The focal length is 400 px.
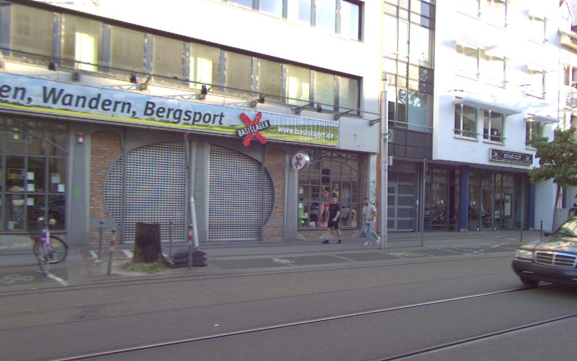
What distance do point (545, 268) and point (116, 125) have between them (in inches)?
473

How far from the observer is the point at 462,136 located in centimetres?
2098

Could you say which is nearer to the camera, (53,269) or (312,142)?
(53,269)

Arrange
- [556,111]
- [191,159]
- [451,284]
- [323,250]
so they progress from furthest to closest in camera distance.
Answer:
[556,111], [191,159], [323,250], [451,284]

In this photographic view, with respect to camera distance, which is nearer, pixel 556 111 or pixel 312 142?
pixel 312 142

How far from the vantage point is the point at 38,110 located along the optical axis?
36.7 ft

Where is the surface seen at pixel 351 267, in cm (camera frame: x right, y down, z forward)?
(151, 199, 947)

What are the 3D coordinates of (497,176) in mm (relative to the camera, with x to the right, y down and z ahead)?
(12911, -241, 24883)

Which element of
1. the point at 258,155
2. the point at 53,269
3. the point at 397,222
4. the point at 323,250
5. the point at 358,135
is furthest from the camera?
the point at 397,222

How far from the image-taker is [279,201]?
1575 centimetres

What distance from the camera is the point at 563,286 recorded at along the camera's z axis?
7.47 metres

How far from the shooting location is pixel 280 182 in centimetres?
1582

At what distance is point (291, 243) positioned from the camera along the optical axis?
13.5 m

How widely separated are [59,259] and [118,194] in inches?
268

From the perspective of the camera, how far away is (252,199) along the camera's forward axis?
15.4 meters

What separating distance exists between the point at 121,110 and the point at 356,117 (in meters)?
9.27

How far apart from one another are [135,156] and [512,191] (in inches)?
907

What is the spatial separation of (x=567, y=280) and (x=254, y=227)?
399 inches

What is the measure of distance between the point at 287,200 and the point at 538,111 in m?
18.3

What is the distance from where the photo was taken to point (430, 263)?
409 inches

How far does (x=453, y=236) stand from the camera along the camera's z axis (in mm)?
17829

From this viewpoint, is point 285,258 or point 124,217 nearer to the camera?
point 285,258

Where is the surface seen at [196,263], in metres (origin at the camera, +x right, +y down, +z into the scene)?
(-2.12, 1.82, 9.09)
